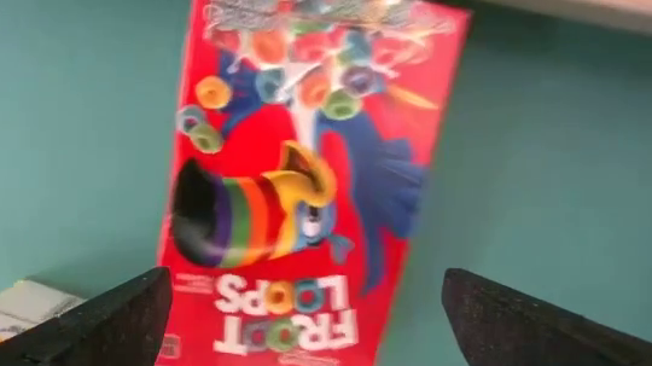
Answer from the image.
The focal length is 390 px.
fingertips to the red cereal box located at (316, 75) - Right 0.2 centimetres; up 5.5 centimetres; forward 1.7 centimetres
tool-frame planar end effector move to the yellow box located at (30, 302) - Left 9.7 centimetres; down 2.1 centimetres
